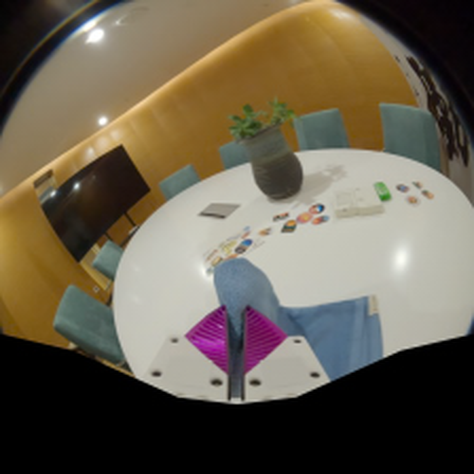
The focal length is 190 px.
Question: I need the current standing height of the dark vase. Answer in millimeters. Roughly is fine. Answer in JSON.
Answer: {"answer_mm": 262}

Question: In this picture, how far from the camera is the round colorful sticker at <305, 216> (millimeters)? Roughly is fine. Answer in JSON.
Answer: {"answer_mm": 557}

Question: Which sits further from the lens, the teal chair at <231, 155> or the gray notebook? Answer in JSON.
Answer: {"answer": "teal chair"}

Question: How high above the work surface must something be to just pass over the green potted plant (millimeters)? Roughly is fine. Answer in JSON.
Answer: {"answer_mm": 350}

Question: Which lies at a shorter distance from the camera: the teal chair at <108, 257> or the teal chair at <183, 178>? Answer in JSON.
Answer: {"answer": "teal chair at <108, 257>"}

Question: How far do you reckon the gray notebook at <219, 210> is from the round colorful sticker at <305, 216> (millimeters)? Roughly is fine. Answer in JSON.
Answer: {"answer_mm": 521}

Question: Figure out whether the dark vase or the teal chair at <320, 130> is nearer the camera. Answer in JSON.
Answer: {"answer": "dark vase"}

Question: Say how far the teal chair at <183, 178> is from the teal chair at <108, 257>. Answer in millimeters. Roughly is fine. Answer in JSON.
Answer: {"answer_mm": 1276}

